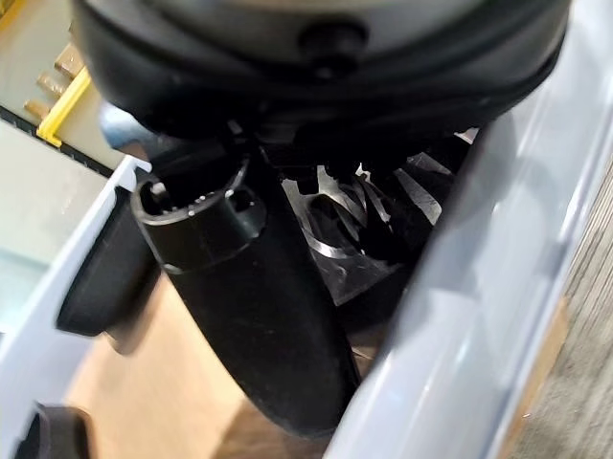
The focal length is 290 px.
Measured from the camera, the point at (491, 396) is 82 mm away.
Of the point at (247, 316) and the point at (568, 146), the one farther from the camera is the point at (568, 146).
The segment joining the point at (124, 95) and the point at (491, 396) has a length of 115 mm.
